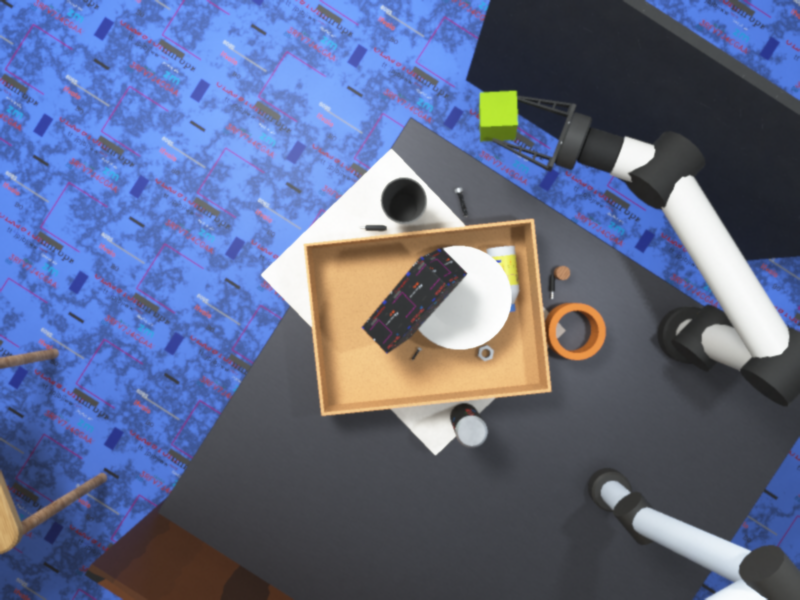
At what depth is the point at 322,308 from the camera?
1248 mm

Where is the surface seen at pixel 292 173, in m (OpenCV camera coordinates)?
(-0.304, -0.358, 1.924)

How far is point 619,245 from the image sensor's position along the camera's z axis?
1925mm

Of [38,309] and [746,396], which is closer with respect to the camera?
[746,396]

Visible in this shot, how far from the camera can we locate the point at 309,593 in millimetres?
1261

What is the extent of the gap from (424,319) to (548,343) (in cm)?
24.6

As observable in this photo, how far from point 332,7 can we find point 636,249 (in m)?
1.097

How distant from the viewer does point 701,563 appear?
2.888 feet

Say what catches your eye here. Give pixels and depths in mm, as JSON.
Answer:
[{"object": "plate", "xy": [471, 303], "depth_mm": 1209}]

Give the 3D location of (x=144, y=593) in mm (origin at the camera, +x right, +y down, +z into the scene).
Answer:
(-383, 440, 1020)

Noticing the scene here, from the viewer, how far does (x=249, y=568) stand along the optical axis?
1.260 m

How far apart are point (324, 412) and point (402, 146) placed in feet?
1.640

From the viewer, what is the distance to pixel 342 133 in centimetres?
192.2

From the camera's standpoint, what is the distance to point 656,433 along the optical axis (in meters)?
1.254

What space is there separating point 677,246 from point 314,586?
134.1 cm

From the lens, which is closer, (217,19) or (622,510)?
(622,510)

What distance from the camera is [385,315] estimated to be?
110.7 centimetres

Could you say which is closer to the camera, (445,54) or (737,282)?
(737,282)
